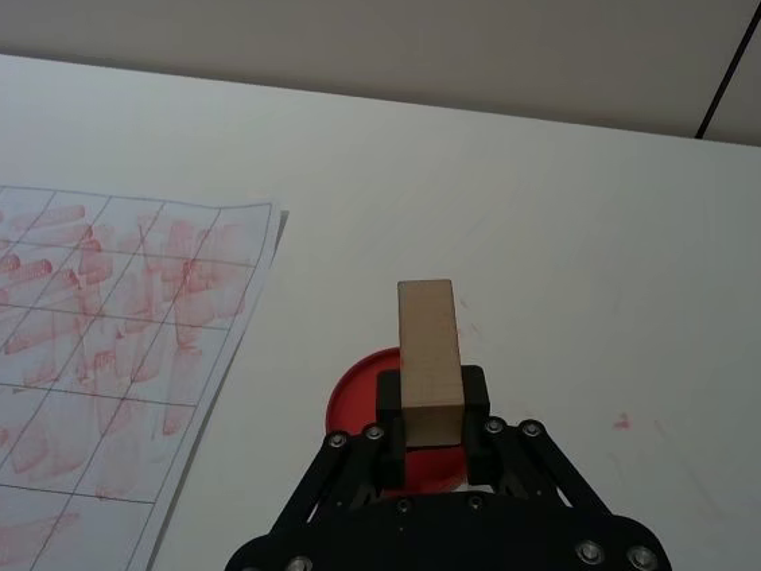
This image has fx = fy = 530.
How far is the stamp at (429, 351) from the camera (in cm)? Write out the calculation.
Actual size ~ 5.2 cm
Edge pixels: (425, 280), (436, 446)
Size in pixels = sqrt((436 - 425)**2 + (446 - 280)**2) = 166 px
Distance from the camera = focal length * actual size / size in pixels = 530 * 5.2 / 166 = 16.6 cm
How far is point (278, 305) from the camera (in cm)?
26.6
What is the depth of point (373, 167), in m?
0.322
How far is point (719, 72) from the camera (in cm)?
31.6
